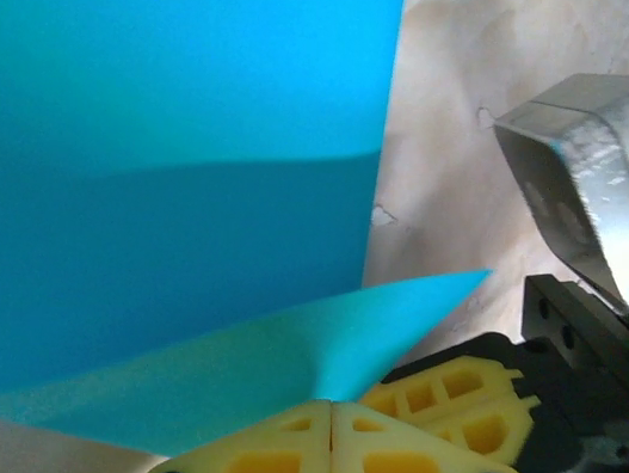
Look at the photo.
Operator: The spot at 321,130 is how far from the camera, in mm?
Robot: 94
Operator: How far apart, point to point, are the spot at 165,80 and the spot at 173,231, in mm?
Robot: 23
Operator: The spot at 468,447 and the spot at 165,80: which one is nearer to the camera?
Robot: spot at 165,80
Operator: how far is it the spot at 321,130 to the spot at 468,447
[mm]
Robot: 77
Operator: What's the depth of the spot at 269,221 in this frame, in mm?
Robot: 91
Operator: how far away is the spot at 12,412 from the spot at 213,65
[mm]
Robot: 59
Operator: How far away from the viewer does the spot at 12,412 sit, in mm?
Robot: 67
